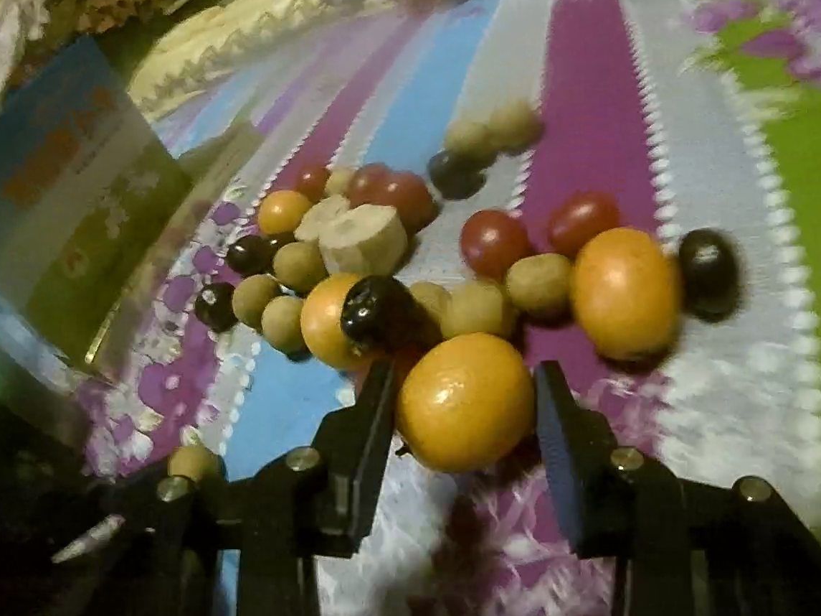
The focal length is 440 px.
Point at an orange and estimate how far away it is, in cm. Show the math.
Position in the image: (467, 398)
Opposite edges: (407, 442), (524, 364)
Size in the image = sqrt((524 - 407)^2 + (442 - 364)^2) = 141 px
True size: about 3.7 cm
Depth = focal length * true size / size in the image = 440 * 3.7 / 141 = 11.5 cm
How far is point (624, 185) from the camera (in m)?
0.174
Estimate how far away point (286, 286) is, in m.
0.200
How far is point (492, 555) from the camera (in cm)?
10.9
